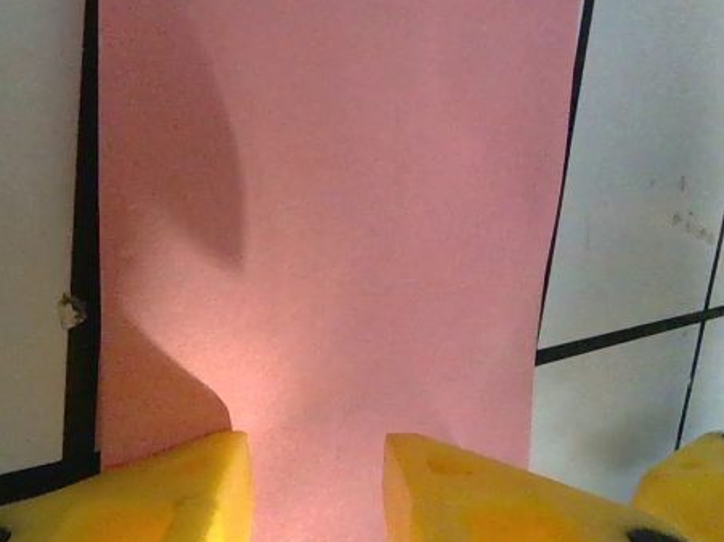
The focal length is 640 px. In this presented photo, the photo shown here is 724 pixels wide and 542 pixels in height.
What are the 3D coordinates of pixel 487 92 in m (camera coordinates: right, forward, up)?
(0.022, 0.114, 0.032)

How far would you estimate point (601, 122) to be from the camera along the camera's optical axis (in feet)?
0.47

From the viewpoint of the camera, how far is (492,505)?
0.07m

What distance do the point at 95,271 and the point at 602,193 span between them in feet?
0.39

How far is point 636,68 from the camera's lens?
14.9cm

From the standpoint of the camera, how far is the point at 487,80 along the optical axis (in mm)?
113

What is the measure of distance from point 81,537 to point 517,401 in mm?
102

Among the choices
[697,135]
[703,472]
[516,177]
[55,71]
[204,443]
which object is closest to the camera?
[55,71]

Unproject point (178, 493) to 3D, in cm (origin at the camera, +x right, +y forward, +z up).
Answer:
(-2.1, 7.2, -2.5)

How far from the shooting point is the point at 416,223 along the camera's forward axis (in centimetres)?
10.9

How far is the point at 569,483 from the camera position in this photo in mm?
173

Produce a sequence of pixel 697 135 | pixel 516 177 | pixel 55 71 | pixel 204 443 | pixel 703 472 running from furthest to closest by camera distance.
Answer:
1. pixel 697 135
2. pixel 703 472
3. pixel 516 177
4. pixel 204 443
5. pixel 55 71

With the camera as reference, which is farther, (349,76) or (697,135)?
(697,135)

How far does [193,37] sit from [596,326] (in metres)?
0.13

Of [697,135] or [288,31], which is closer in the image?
[288,31]

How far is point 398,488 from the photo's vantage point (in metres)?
0.08

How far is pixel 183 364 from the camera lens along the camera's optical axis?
0.273 feet

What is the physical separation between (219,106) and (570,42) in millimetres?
82

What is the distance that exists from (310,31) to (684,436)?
203mm

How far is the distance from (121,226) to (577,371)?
124mm

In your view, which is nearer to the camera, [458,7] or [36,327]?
[36,327]

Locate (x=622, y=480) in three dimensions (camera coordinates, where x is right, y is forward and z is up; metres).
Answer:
(0.076, 0.197, -0.061)

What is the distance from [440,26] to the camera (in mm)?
102
